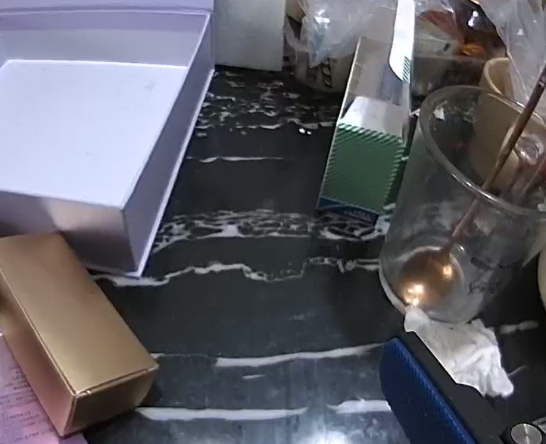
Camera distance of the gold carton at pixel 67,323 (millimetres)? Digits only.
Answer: 191
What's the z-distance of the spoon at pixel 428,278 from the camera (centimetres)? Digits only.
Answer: 22.9
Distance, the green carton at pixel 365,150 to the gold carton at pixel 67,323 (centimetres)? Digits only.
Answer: 18.2
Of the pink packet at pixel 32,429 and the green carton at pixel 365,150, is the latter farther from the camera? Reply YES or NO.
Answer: YES
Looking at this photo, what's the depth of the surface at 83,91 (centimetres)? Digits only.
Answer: 37.3
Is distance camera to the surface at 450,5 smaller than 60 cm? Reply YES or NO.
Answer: YES
